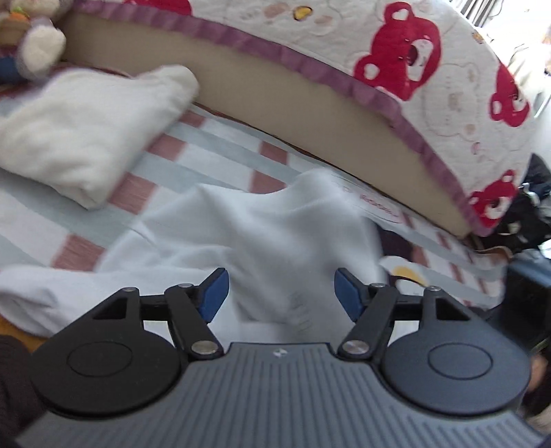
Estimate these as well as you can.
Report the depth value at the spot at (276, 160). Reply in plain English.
From where the picture was taken, the spot at (276, 160) is about 54.2 cm away.
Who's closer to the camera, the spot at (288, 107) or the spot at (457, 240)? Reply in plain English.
Comparing the spot at (288, 107) and the spot at (457, 240), the smaller distance from the camera belongs to the spot at (288, 107).
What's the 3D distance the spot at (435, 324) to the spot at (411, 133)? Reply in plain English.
The straight-line distance between the spot at (435, 324) and the spot at (411, 133) is 63.1 cm.
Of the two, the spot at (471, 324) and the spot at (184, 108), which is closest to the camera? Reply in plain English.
Checking the spot at (471, 324) against the spot at (184, 108), the one with less depth is the spot at (471, 324).
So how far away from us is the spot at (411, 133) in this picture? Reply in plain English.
In camera coordinates, the spot at (411, 133) has a depth of 57.1 cm.
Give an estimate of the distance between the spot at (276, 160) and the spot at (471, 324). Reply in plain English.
The spot at (276, 160) and the spot at (471, 324) sit about 51.0 cm from each other.
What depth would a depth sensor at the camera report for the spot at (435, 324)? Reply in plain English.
Looking through the camera, the spot at (435, 324) is about 6.4 cm away.
